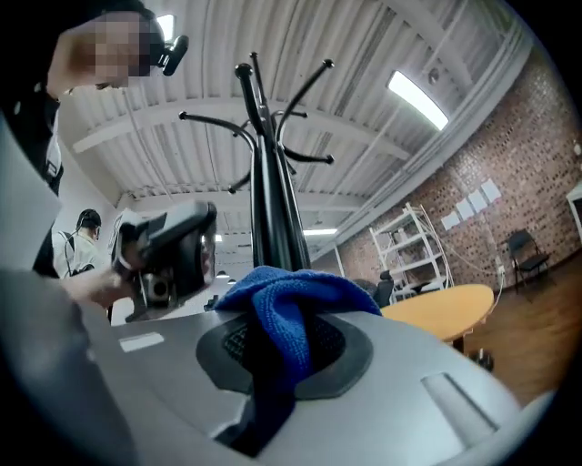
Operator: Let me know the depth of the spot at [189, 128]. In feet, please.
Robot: roughly 4 feet
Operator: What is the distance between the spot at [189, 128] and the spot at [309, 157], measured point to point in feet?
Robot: roughly 7 feet
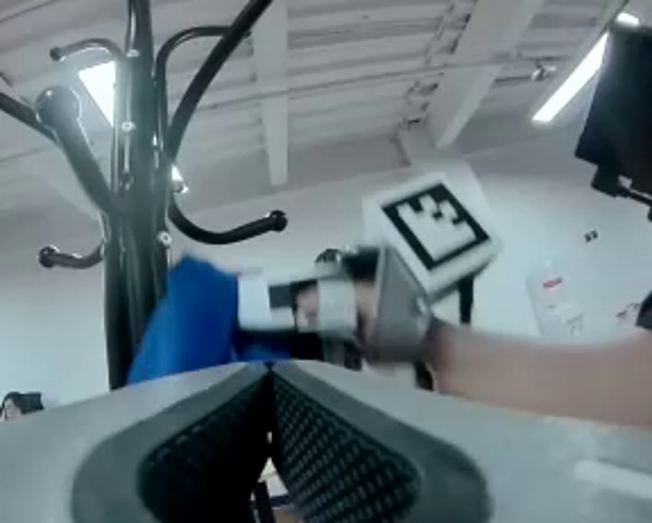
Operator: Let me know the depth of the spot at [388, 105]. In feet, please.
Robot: roughly 10 feet
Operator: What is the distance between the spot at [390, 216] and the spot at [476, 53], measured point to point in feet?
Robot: roughly 9 feet
